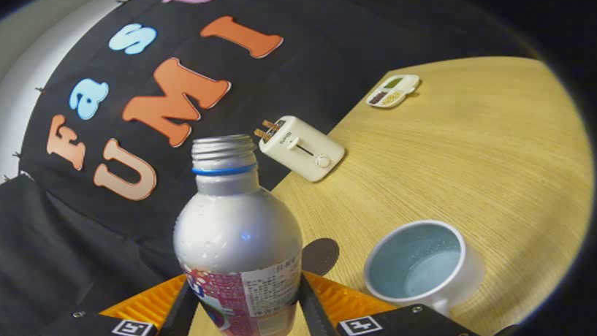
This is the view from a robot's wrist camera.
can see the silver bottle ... 1
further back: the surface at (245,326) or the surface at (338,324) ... the surface at (245,326)
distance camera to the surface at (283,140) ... 19.3 inches
